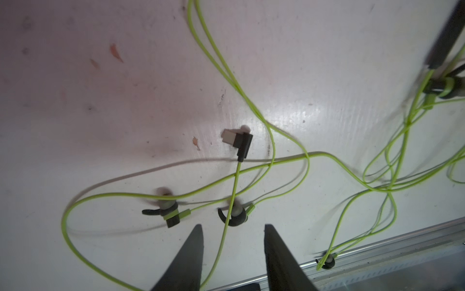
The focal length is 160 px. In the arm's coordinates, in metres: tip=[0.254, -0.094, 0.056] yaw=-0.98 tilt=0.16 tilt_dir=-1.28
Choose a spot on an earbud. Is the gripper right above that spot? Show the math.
Earbud: pixel (238, 219)
Going straight down, the gripper lands at: (224, 179)
Error right in the image ≈ 0.010 m
Error up in the image ≈ -0.039 m
Image right, in the arm's axes = (cos(yaw), sin(yaw)) = (cos(-0.98), sin(-0.98)) = (0.557, -0.830)
Image up, in the arm's axes = (-sin(yaw), cos(yaw)) = (0.830, 0.557)
Move = error right × image right + error up × image up = 0.010 × (0.557, -0.830) + (-0.039) × (0.830, 0.557) = (-0.027, -0.030) m
New position = tip + move = (0.254, -0.094) + (-0.027, -0.030) = (0.227, -0.124) m
Length of the move = √((-0.027)² + (-0.030)²) = 0.040 m
Lined up (within 0.02 m)? 0.040 ≥ 0.02, so no
